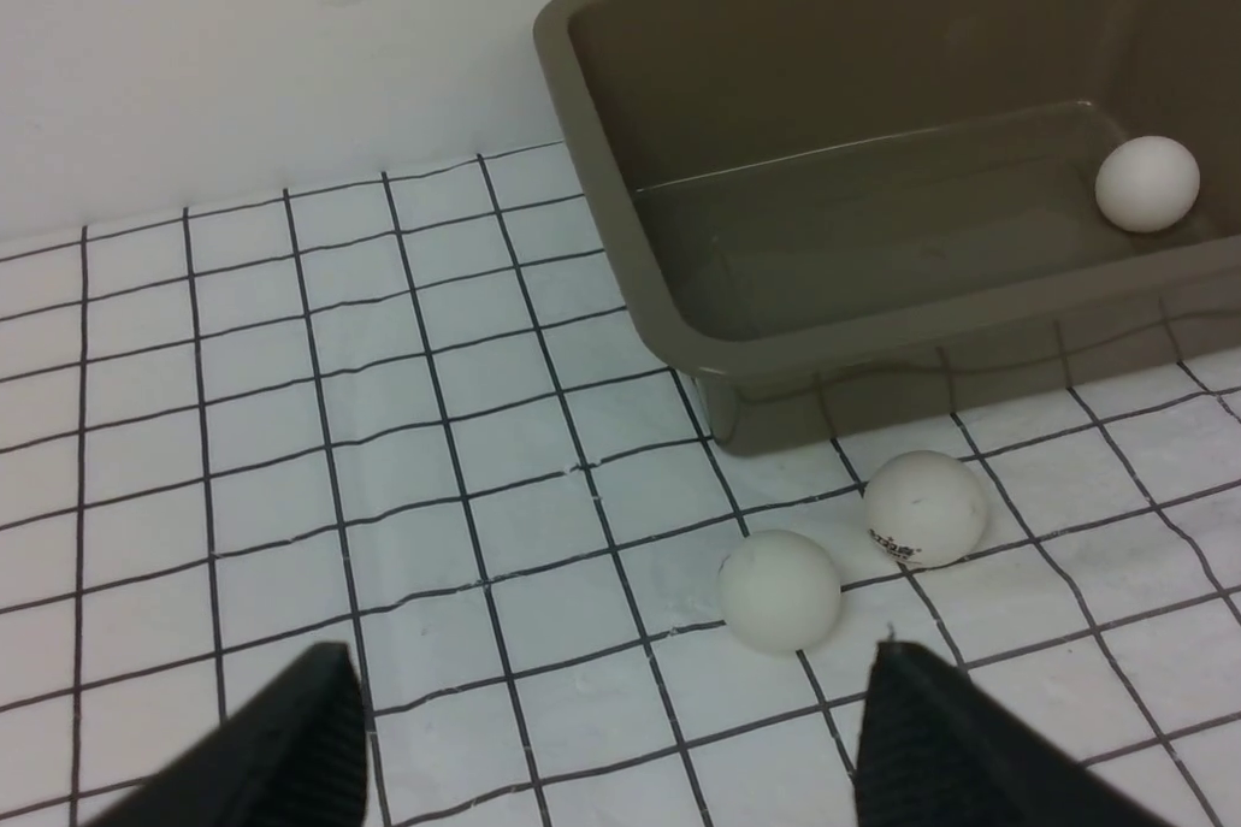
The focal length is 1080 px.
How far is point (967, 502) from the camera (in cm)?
36.1
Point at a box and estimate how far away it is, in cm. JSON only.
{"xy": [838, 148], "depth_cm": 53.1}
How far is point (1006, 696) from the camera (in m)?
0.353
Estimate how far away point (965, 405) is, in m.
0.420
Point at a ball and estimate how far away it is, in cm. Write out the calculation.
Location: (1147, 176)
Edge pixels: (1095, 184), (1199, 184)
Apparent span = 1199 - 1095 = 104 px
Real span ≈ 4.2 cm
Distance = focal length * real span / apparent span = 1080 * 4.2 / 104 = 43.6 cm
